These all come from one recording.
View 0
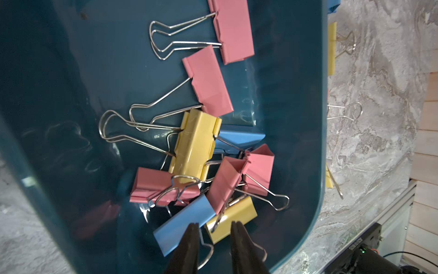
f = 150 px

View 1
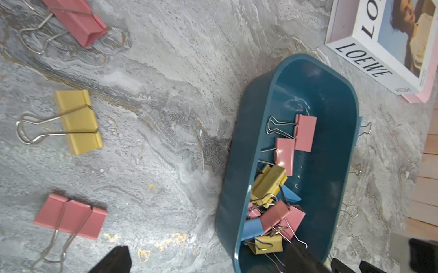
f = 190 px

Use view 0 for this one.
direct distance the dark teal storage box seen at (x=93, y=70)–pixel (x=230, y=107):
9.6 cm
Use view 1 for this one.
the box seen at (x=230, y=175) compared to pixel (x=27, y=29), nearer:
pixel (x=27, y=29)
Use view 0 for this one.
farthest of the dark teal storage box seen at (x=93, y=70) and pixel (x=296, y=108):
pixel (x=296, y=108)
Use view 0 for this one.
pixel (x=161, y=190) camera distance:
11.0 cm
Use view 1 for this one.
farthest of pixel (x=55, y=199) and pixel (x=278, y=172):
pixel (x=278, y=172)
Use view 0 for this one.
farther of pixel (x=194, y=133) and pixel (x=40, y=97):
pixel (x=194, y=133)
